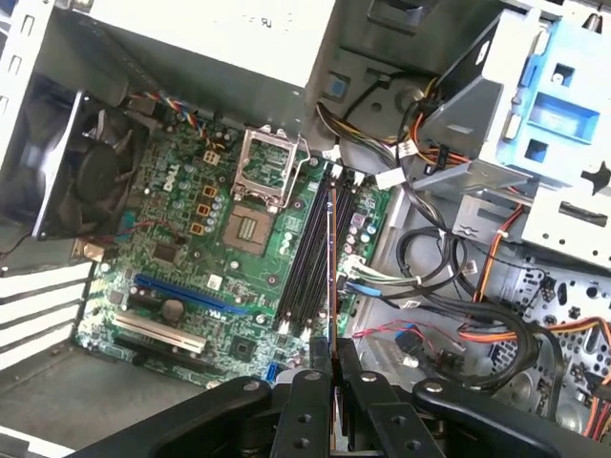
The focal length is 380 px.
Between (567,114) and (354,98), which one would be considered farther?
(354,98)

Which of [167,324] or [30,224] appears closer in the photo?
[30,224]

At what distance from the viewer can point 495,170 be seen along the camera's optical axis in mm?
222

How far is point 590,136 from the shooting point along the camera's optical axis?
203 mm

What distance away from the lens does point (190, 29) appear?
21.2cm

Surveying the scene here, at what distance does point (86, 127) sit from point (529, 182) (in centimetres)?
26.8

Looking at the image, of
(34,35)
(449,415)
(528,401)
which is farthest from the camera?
(528,401)

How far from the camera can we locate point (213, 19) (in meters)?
0.21

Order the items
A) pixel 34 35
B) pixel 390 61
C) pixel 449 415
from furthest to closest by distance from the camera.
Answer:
pixel 390 61, pixel 34 35, pixel 449 415

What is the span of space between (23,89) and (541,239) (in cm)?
29.4

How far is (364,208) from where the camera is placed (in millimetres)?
357

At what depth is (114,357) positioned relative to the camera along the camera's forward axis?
1.207 feet

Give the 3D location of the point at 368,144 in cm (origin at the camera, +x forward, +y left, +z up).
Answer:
(34.9, -5.8, 8.2)

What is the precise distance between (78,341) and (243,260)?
179mm

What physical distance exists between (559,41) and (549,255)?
169 millimetres

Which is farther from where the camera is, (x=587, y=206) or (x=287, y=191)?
(x=287, y=191)

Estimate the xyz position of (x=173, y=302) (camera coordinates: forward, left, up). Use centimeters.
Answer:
(35.4, 12.5, -6.6)

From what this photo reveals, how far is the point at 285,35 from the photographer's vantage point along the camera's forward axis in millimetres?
212

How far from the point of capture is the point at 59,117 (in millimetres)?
216

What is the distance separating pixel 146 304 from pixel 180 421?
0.969 ft

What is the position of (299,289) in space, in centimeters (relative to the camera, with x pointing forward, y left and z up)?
(35.4, 0.6, -5.3)

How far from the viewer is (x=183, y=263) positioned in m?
0.36

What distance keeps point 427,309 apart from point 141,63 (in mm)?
324
